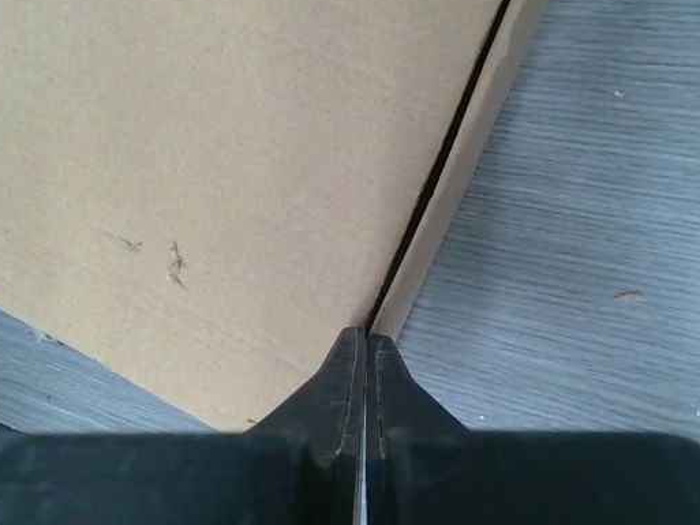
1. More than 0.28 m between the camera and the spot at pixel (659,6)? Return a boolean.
false
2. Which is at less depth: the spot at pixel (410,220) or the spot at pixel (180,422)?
the spot at pixel (410,220)
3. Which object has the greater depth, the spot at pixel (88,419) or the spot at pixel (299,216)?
the spot at pixel (88,419)
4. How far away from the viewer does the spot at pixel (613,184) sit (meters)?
~0.168 m
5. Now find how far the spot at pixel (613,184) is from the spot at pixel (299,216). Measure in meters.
~0.100 m
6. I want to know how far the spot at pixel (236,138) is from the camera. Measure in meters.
~0.163 m
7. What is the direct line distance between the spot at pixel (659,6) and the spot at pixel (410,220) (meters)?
~0.095 m
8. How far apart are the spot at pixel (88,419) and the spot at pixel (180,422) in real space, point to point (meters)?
~0.069 m
